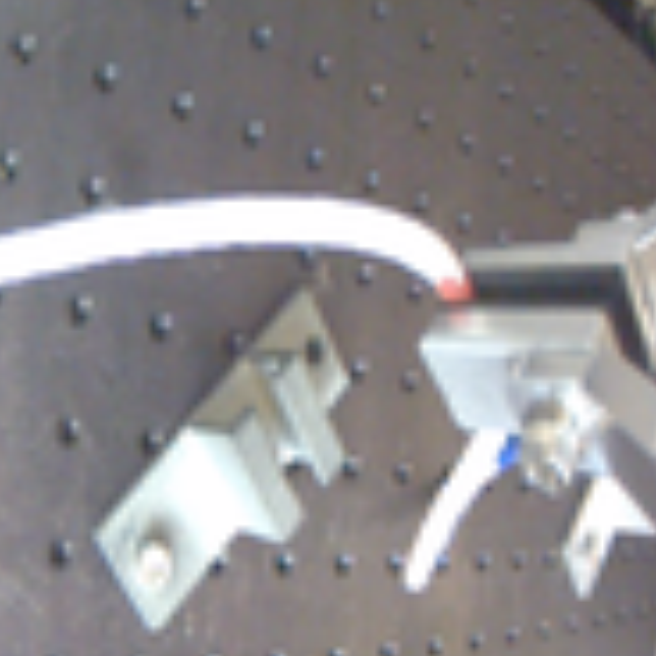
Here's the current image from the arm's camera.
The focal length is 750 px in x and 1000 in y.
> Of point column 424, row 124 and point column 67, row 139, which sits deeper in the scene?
Point column 424, row 124.
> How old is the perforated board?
The photo can't show how old the board is.
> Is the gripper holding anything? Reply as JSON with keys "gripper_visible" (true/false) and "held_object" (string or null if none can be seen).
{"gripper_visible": false, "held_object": null}
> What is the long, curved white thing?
It looks like a flexible tube or cable.
